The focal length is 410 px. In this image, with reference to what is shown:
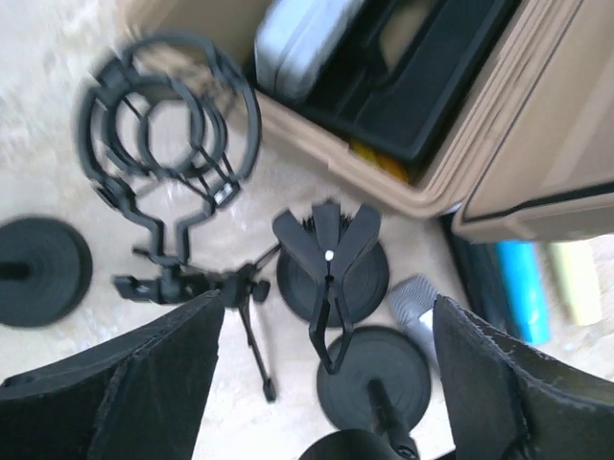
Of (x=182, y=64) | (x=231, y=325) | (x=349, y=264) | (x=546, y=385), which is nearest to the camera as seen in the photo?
(x=546, y=385)

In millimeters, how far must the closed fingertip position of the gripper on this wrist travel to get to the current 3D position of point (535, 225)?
85

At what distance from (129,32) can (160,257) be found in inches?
5.61

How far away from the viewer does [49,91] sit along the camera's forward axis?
45.5 centimetres

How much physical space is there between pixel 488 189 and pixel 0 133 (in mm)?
479

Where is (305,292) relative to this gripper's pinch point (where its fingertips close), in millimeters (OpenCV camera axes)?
(-8, 34, 245)

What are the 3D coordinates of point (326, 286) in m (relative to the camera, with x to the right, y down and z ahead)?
(0.009, 0.023, 0.172)

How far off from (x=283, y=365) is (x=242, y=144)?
225 mm

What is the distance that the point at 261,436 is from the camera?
39.7 centimetres

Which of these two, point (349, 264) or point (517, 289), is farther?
point (517, 289)

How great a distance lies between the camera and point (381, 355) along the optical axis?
0.387m

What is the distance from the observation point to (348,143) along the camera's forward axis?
330mm

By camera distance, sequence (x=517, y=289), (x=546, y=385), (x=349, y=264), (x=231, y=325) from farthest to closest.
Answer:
(x=231, y=325) → (x=517, y=289) → (x=349, y=264) → (x=546, y=385)

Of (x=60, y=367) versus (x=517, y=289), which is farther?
(x=517, y=289)

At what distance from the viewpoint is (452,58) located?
1.098 ft

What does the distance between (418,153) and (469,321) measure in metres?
0.199

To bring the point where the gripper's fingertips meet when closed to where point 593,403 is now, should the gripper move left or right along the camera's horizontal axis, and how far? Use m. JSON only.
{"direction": "right", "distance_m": 0.031}

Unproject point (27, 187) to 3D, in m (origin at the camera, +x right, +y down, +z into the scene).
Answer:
(-0.279, -0.043, 0.444)

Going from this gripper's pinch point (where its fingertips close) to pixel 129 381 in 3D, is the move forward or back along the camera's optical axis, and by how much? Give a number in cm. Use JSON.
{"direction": "back", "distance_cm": 6.2}

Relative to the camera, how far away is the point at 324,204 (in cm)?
18.4

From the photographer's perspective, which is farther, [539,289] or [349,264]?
[539,289]

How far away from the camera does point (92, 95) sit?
221 millimetres

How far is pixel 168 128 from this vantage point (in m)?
0.440

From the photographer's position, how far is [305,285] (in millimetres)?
394

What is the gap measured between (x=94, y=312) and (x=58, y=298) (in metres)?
0.034

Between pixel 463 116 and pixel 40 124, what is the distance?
421mm

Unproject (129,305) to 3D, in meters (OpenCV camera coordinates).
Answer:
(-0.173, 0.074, 0.422)
